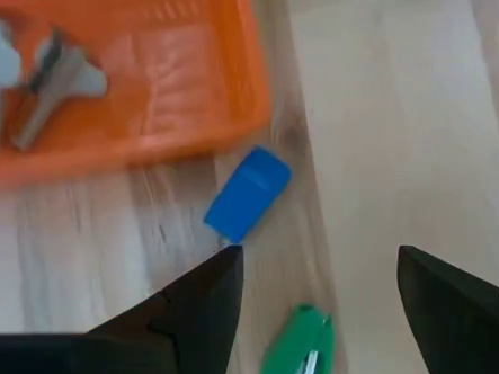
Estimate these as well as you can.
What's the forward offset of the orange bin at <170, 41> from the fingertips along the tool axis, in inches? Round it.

3 in.

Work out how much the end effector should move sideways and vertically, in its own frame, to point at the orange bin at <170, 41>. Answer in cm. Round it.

6 cm left, 7 cm up.

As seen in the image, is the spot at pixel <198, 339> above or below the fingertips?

Below.

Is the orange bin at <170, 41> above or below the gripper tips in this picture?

Above.

